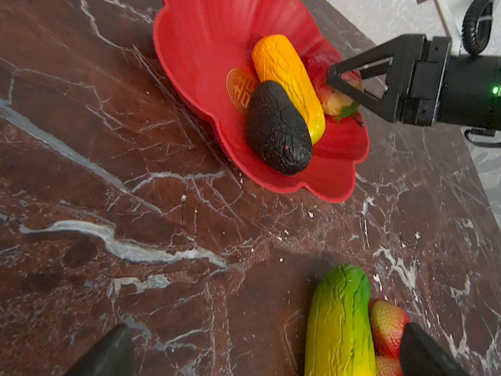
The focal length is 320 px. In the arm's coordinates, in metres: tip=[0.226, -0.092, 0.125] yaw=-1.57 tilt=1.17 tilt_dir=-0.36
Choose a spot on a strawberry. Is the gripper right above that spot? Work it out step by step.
Strawberry: pixel (388, 318)
Where the gripper would land: (121, 363)
Error right in the picture ≈ 0.180 m
Error up in the picture ≈ 0.029 m
Picture right, in the arm's axes = (cos(yaw), sin(yaw)) = (cos(-1.57), sin(-1.57)) = (0.001, -1.000)
Picture up, in the arm's axes = (-sin(yaw), cos(yaw)) = (1.000, 0.001)
Move = error right × picture right + error up × picture up = 0.180 × (0.001, -1.000) + 0.029 × (1.000, 0.001) = (0.029, -0.180) m
New position = tip + move = (0.226, -0.092) + (0.029, -0.180) = (0.255, -0.272) m
Distance to move = √(0.029² + (-0.180)²) = 0.182 m
Lined up (within 0.02 m)? 0.182 ≥ 0.02, so no
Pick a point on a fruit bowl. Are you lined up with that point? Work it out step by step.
Fruit bowl: pixel (224, 6)
Where the gripper would land: (121, 363)
Error right in the picture ≈ 0.028 m
Error up in the picture ≈ 0.298 m
Picture right, in the arm's axes = (cos(yaw), sin(yaw)) = (cos(-1.57), sin(-1.57)) = (0.001, -1.000)
Picture up, in the arm's axes = (-sin(yaw), cos(yaw)) = (1.000, 0.001)
Move = error right × picture right + error up × picture up = 0.028 × (0.001, -1.000) + 0.298 × (1.000, 0.001) = (0.298, -0.028) m
New position = tip + move = (0.226, -0.092) + (0.298, -0.028) = (0.524, -0.120) m
Distance to move = √(0.298² + (-0.028)²) = 0.299 m
Lined up (within 0.02 m)? 0.299 ≥ 0.02, so no
